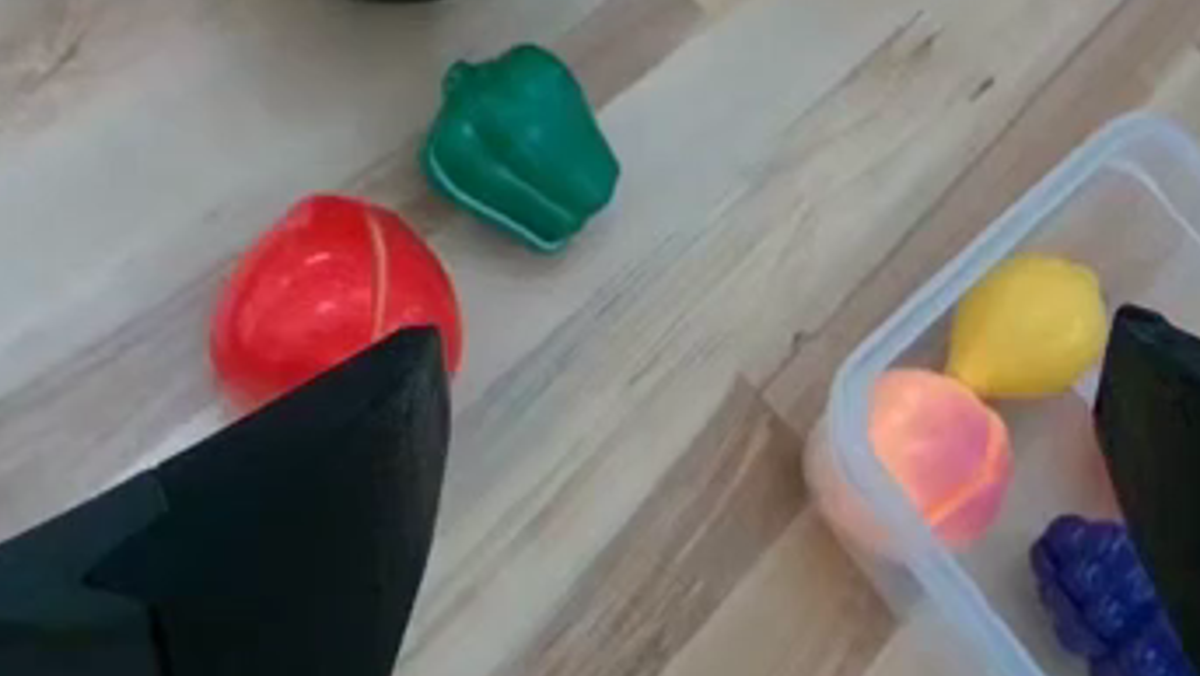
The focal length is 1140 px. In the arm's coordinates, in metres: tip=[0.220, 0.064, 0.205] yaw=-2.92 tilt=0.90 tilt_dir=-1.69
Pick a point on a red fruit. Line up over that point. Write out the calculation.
Red fruit: at (337, 281)
Where the gripper would land: (384, 614)
Gap right in the image ≈ -0.027 m
Gap up in the image ≈ 0.067 m
Image right, in the arm's axes = (cos(yaw), sin(yaw)) = (cos(-2.92), sin(-2.92)) = (-0.976, -0.220)
Image up, in the arm's axes = (-sin(yaw), cos(yaw)) = (0.220, -0.976)
Move = gap right × image right + gap up × image up = -0.027 × (-0.976, -0.220) + 0.067 × (0.220, -0.976) = (0.041, -0.059) m
Goal = tip + move = (0.220, 0.064) + (0.041, -0.059) = (0.261, 0.005) m
Distance to move = √(0.041² + (-0.059)²) = 0.072 m
Lined up already (within 0.02 m)? 0.072 ≥ 0.02, so no
